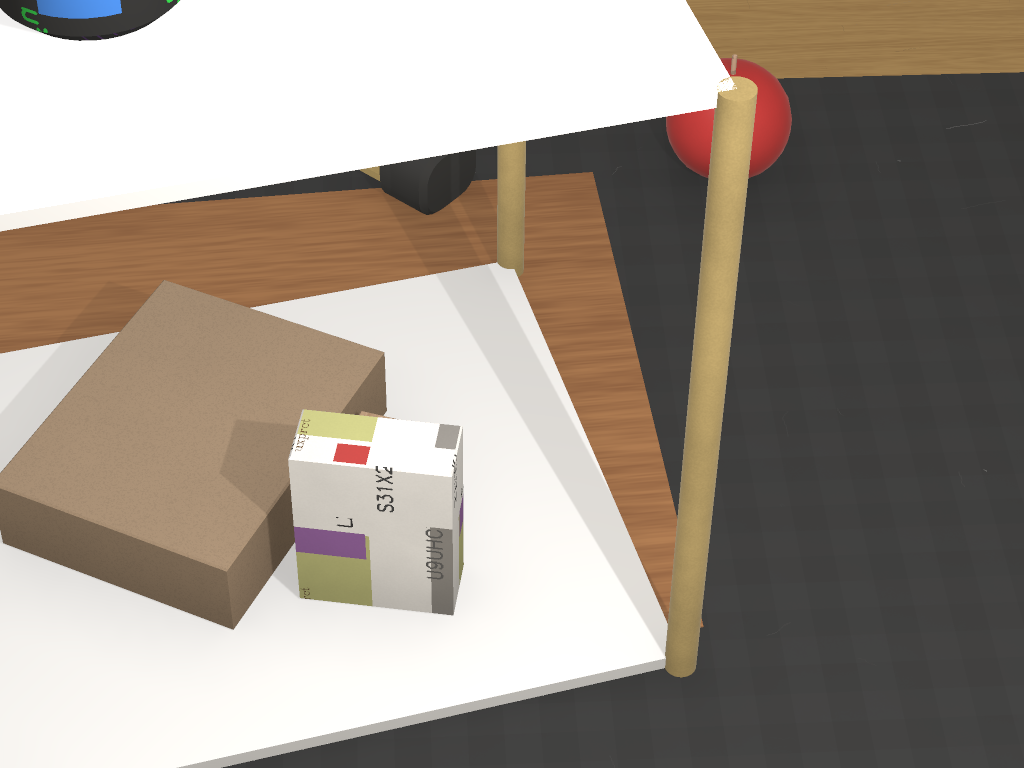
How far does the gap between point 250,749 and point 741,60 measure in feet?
1.414

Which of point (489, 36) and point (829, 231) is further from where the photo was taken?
point (829, 231)

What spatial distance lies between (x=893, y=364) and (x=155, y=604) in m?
0.348

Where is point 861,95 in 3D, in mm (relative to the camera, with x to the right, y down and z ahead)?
(179, -147, 1171)

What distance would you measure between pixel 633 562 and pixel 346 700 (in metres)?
0.134

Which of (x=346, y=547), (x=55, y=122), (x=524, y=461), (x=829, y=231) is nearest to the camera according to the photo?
(x=55, y=122)

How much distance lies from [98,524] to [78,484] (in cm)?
2.3

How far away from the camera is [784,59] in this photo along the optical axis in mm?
2741

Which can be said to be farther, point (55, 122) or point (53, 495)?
point (53, 495)

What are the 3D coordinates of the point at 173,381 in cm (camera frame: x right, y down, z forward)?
(-14.1, -0.1, 95.6)

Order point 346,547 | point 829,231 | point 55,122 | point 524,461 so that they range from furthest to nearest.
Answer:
point 829,231, point 524,461, point 346,547, point 55,122

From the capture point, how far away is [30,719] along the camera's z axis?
877 mm

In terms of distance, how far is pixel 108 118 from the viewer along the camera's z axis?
0.694 meters

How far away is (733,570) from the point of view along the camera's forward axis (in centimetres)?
94.3

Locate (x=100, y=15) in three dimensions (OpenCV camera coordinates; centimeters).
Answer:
(-12.7, -11.4, 70.9)

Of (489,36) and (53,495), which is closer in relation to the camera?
(489,36)

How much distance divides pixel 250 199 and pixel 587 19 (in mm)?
404

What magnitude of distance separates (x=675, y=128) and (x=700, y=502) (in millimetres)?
314

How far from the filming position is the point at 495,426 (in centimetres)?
99.1

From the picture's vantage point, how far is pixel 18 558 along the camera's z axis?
36.79 inches

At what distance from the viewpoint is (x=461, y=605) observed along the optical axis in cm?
91.9

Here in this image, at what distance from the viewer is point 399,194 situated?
42.99 inches

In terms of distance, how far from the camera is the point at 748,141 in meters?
0.717
